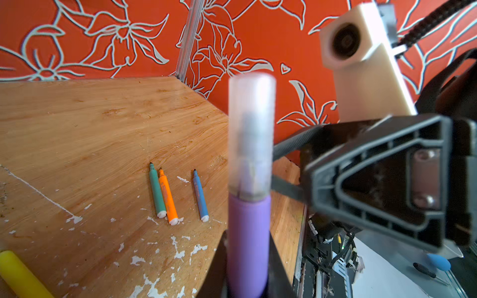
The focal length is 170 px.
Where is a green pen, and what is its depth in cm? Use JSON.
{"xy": [159, 205], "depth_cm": 30.1}
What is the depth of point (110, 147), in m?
0.36
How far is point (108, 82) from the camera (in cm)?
51.8
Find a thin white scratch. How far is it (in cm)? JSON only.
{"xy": [77, 218], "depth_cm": 24.7}
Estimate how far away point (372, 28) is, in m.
0.11
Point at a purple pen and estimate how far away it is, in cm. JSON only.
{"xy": [252, 88], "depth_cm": 4.7}
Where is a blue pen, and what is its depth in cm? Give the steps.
Position in the image: (197, 186)
Opposite edges: (195, 169), (205, 221)
Size in the image = sqrt((205 - 195)^2 + (221 - 169)^2) = 53 px
True size ≈ 12.0 cm
Depth = focal length * true size / size in the image = 170 * 12.0 / 53 = 38.5 cm
